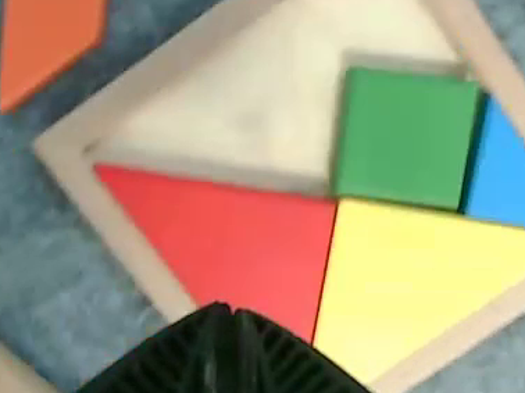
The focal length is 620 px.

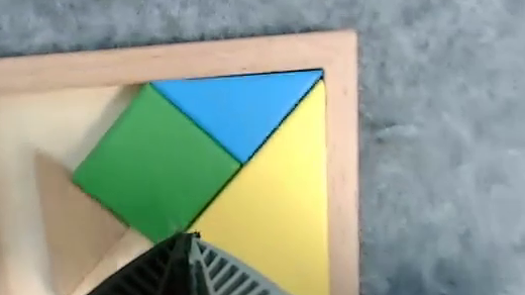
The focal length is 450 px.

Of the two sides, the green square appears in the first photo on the right.
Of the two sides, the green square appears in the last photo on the left.
